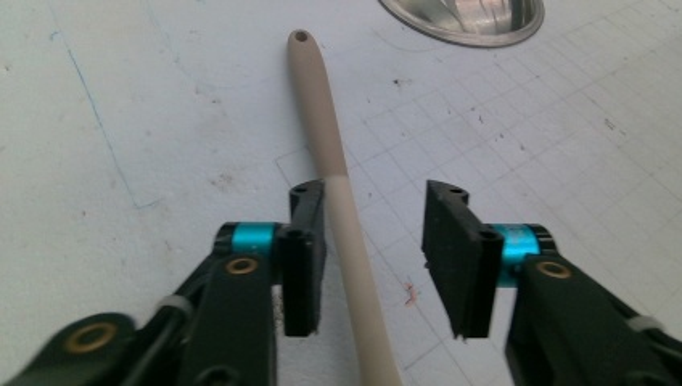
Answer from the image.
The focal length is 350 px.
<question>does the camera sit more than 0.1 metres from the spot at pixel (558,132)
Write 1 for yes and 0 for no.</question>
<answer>1</answer>
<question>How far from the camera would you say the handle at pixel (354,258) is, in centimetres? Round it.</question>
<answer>16</answer>
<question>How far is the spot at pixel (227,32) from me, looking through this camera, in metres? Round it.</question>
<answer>0.24</answer>
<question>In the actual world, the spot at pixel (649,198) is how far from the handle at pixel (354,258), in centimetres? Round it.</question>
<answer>18</answer>
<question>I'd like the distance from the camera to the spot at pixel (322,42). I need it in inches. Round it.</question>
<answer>10</answer>
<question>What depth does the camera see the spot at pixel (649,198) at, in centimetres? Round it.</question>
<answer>21</answer>
